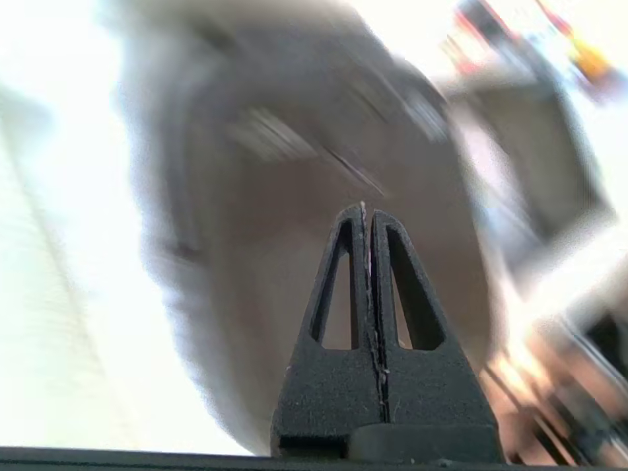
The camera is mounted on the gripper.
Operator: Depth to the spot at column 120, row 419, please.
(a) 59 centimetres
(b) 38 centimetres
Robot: b
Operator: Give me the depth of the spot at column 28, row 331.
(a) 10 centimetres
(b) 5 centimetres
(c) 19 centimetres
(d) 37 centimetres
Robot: d
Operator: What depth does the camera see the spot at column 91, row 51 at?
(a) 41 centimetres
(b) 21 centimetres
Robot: a
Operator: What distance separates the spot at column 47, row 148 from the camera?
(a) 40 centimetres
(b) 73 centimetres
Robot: a
